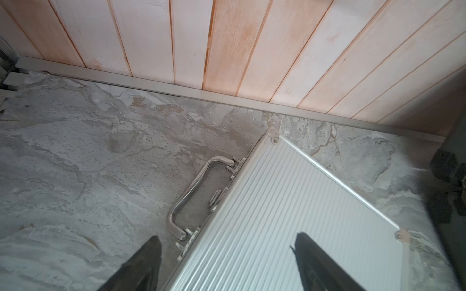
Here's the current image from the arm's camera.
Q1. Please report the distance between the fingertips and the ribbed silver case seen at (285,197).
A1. ~9.5 cm.

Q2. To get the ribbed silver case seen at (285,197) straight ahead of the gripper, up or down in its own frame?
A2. Down.

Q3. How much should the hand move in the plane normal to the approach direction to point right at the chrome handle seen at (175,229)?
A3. 6.2 cm left / 7.6 cm down.

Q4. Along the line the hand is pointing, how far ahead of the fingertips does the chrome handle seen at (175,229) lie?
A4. ~6.7 cm.

